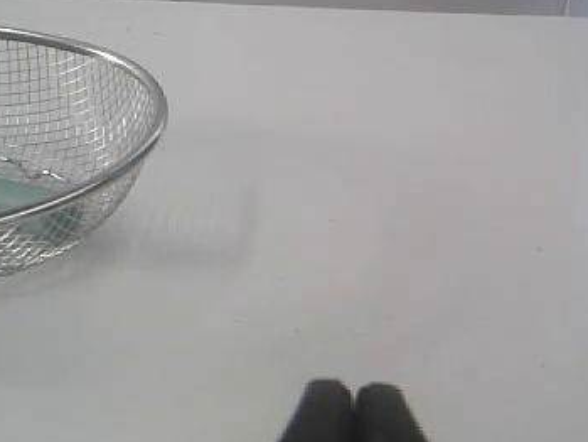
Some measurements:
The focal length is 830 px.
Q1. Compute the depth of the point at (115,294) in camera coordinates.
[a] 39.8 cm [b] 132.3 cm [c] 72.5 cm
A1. [a] 39.8 cm

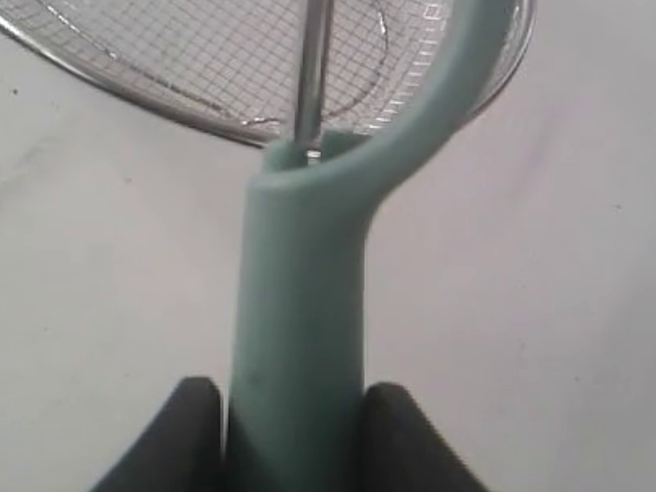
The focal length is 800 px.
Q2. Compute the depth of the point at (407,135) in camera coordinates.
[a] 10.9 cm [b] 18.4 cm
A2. [a] 10.9 cm

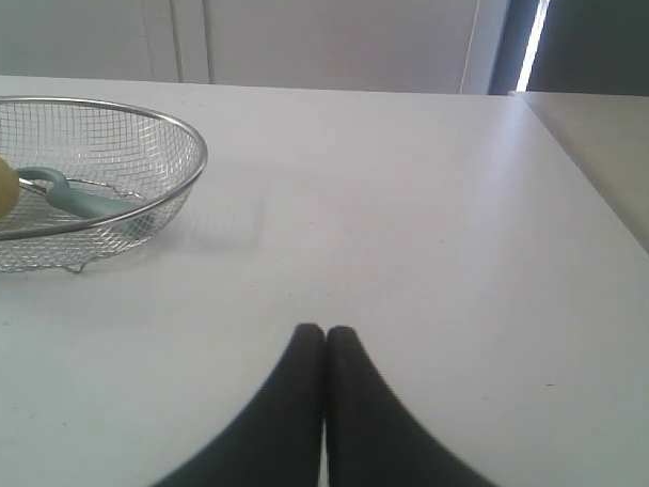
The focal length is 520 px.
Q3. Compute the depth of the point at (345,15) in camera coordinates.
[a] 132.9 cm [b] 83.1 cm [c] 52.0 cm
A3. [b] 83.1 cm

